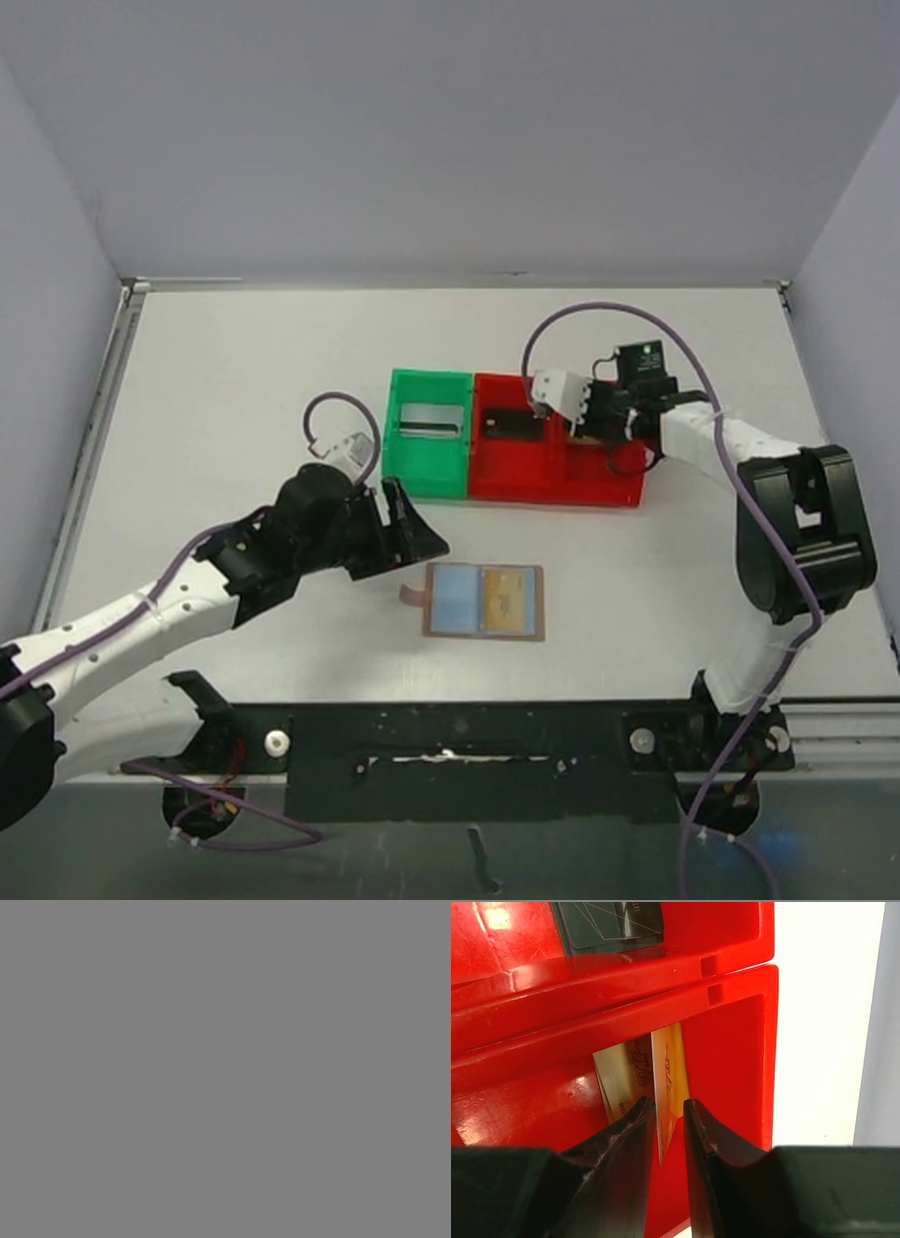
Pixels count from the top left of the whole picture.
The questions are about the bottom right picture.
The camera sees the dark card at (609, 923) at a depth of 14 centimeters.
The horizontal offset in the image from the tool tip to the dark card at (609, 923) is 3 centimeters left.
